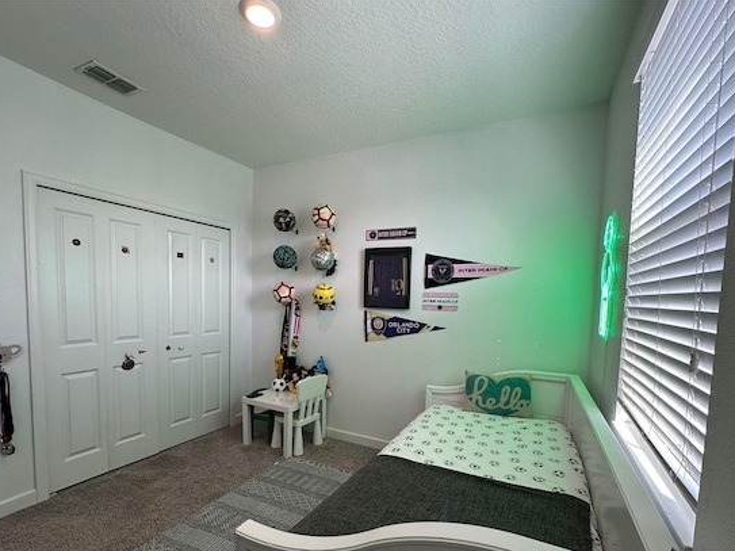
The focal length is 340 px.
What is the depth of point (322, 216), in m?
2.84
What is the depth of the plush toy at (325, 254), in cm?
293.8
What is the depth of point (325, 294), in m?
2.96
